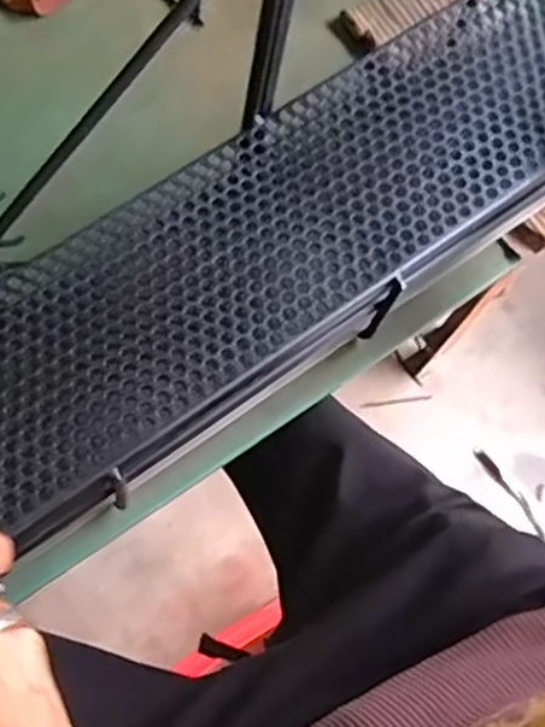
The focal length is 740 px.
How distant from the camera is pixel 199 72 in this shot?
2.210ft

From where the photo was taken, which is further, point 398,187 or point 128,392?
point 398,187

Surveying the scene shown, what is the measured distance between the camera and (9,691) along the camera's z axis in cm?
27.4

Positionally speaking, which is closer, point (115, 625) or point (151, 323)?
point (151, 323)

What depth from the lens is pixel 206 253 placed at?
59.1 centimetres

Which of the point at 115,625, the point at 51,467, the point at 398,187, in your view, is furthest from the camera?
the point at 115,625

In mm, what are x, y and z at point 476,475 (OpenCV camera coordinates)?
(311, 179, 1183)

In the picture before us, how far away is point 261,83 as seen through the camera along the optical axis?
494 millimetres

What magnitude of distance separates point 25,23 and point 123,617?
2.416 ft

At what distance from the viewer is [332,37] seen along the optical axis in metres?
0.68

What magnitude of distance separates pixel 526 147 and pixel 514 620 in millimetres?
339

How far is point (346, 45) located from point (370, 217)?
0.536 feet

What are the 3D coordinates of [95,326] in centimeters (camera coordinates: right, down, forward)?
(-13.7, -2.8, 56.8)

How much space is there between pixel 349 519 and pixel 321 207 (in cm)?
25.1

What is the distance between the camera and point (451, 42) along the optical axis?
0.62m

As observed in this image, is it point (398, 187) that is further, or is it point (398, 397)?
point (398, 397)

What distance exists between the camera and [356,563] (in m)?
0.54

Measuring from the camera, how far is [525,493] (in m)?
1.19

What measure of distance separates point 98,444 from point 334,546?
19.0 centimetres

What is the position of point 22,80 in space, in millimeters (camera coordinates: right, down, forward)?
(-209, -231, 627)

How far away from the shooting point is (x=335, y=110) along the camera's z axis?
66.0 cm

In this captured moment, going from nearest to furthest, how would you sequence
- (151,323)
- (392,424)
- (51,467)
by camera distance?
1. (51,467)
2. (151,323)
3. (392,424)

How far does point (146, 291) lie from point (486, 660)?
0.35 m
